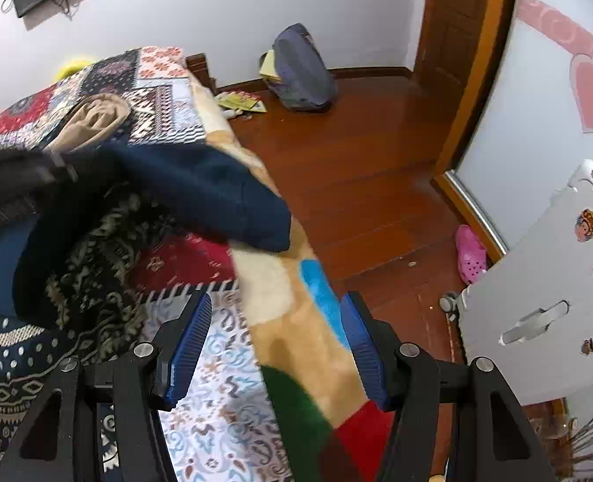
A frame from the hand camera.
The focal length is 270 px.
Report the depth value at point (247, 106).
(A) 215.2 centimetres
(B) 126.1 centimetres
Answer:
B
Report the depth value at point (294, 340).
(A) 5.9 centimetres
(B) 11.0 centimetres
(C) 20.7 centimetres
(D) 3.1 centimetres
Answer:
C
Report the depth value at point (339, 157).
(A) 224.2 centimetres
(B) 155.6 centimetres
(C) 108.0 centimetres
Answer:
C
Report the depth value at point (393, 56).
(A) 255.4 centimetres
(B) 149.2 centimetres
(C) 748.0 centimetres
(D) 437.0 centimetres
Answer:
B
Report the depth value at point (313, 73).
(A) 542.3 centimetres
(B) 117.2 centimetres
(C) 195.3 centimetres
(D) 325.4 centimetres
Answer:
B
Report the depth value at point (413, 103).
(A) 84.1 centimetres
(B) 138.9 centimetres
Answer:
B
